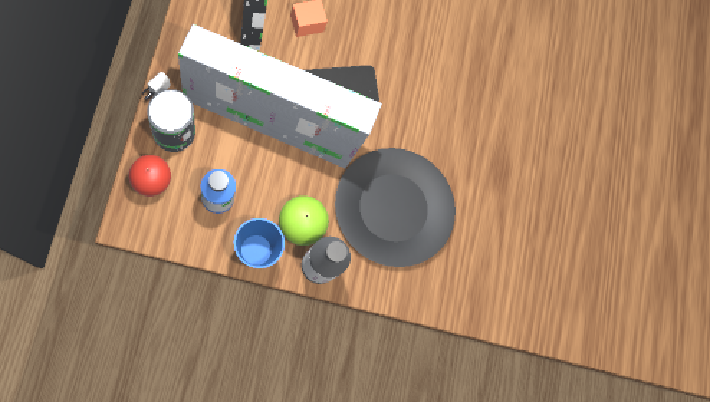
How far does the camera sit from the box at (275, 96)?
About 38.6in

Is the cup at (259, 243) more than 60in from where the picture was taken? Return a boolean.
False

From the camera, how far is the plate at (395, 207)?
About 45.9in

